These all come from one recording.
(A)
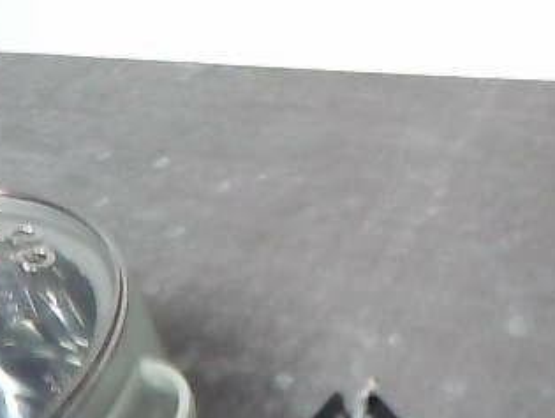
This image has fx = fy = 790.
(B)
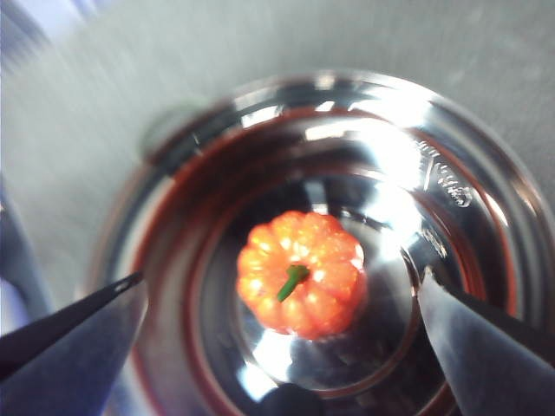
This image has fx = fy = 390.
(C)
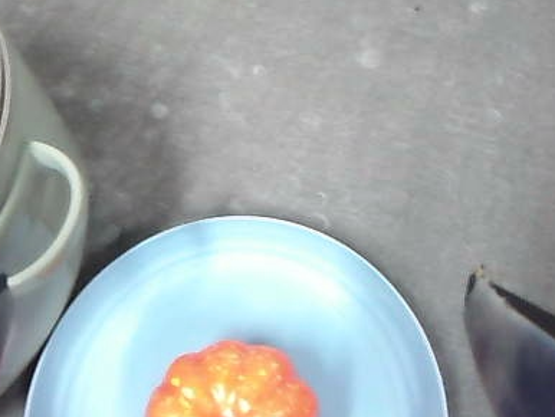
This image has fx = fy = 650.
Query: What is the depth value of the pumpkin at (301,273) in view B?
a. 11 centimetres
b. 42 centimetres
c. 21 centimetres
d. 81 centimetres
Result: c.
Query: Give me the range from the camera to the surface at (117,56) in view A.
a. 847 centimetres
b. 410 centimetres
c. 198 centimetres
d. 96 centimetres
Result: d.
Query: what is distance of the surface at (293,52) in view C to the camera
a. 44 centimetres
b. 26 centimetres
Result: a.
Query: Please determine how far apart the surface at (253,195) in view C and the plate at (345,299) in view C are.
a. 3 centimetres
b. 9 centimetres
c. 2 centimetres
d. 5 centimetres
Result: b.
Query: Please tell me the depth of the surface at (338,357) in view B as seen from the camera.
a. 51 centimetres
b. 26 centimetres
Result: b.
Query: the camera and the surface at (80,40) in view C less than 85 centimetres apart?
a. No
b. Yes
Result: b.
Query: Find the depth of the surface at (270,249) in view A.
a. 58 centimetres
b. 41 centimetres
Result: a.
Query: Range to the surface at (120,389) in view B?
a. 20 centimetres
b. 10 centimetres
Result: a.
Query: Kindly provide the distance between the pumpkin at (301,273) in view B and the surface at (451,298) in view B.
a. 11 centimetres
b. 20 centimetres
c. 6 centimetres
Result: a.
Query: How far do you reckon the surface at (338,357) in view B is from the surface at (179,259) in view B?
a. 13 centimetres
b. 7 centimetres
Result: a.
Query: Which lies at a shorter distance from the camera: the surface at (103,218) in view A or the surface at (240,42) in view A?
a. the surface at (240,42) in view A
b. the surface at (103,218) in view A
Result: b.
